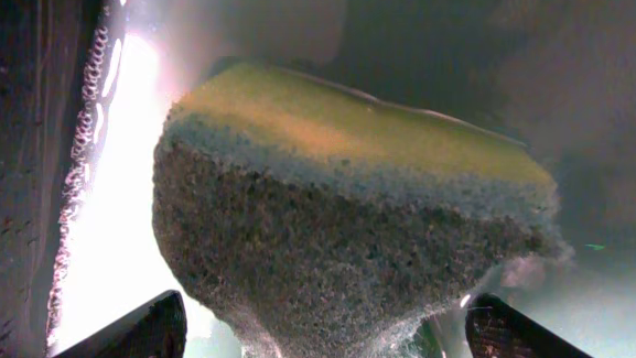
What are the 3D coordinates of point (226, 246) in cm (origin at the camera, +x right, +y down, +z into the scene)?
(-1.8, 1.4, 7.2)

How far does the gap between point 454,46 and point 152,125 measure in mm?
66

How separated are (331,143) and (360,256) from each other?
0.022 meters

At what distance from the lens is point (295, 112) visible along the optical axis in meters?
0.067

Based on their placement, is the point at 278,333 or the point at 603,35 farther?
the point at 278,333

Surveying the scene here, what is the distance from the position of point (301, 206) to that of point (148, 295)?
81mm

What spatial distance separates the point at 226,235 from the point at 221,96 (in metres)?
0.027

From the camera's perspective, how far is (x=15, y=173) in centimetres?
7.5

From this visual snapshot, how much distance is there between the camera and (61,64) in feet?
0.226

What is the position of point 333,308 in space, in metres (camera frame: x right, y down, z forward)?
(0.003, 0.027, 0.074)

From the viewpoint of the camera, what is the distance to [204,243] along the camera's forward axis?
0.074 m

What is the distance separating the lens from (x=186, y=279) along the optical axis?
0.080m

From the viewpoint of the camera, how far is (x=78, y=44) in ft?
0.228

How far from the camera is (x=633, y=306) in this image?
0.282 feet

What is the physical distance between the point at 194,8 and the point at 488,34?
54 millimetres

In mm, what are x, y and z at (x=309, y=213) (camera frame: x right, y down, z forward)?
(-2, 6, 64)

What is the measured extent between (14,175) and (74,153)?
13 millimetres

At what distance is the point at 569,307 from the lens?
0.090m

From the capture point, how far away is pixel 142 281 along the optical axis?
0.113 meters
